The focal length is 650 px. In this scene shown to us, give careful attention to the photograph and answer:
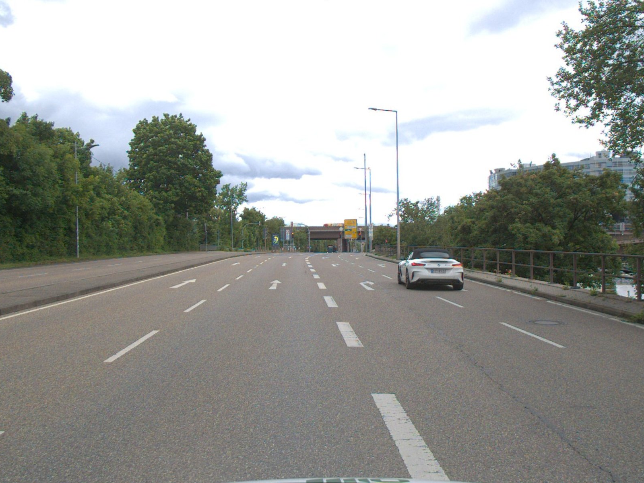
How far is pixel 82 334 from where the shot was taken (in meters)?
10.7

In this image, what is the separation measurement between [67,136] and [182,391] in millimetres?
48831

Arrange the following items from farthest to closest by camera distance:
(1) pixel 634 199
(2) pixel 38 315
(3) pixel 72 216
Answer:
(3) pixel 72 216 > (1) pixel 634 199 > (2) pixel 38 315

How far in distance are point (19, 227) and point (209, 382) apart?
34.1m

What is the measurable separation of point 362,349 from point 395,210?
48164mm

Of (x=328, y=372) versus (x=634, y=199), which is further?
(x=634, y=199)

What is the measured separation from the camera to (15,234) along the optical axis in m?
37.0

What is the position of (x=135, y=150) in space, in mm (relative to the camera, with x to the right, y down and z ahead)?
(-22634, -10514, 78880)

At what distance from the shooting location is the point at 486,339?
34.9ft

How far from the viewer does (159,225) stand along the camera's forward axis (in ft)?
230

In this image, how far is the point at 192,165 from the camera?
7698 centimetres

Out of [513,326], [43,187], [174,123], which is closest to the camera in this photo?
[513,326]

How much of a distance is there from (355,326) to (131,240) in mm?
53738

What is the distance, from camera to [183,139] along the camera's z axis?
250 ft

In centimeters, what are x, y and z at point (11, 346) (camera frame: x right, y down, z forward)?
(-456, 147, 956)

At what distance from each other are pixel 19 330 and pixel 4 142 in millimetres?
26048

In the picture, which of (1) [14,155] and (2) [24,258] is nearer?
(1) [14,155]

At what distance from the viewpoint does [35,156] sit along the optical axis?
36371mm

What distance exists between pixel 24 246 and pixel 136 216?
22588mm

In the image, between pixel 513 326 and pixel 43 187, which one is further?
pixel 43 187

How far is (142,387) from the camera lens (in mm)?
6945

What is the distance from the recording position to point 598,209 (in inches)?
1270

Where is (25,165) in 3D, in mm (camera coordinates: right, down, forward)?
(-16276, -3964, 35642)
